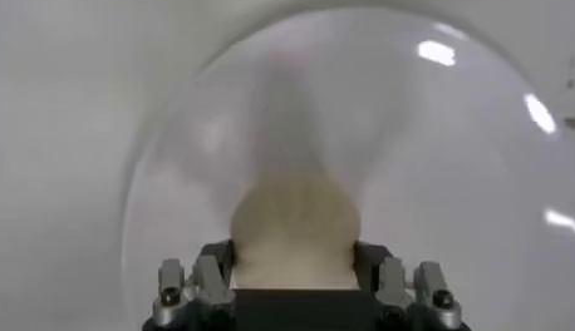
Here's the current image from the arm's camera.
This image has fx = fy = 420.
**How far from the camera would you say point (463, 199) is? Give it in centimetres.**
It's roughly 29.2 centimetres from the lens.

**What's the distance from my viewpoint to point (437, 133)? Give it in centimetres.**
The depth is 28.8 centimetres.

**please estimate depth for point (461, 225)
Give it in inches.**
About 11.5 inches from the camera.

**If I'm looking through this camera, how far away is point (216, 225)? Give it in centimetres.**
About 26.7 centimetres.

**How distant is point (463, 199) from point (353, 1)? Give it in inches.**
About 6.2 inches apart.

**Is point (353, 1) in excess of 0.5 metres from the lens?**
No

